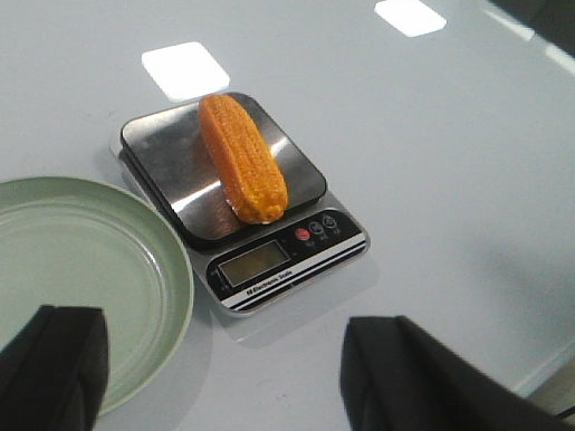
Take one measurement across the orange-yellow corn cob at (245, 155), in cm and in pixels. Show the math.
Physical size ≈ 4.1 cm
Opposite edges: (217, 167), (267, 147)
Apparent size = √((267 - 217)² + (167 - 147)²) = 54 px
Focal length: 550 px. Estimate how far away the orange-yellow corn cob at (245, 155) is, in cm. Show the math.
Depth = focal length × physical size / apparent size = 550 × 4.1 / 54 = 41.8 cm
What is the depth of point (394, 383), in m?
0.09
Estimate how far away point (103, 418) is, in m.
0.34
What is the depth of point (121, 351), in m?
0.36
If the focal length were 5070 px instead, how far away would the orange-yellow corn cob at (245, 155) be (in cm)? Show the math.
Depth = focal length × physical size / apparent size = 5070 × 4.1 / 54 = 384.9 cm
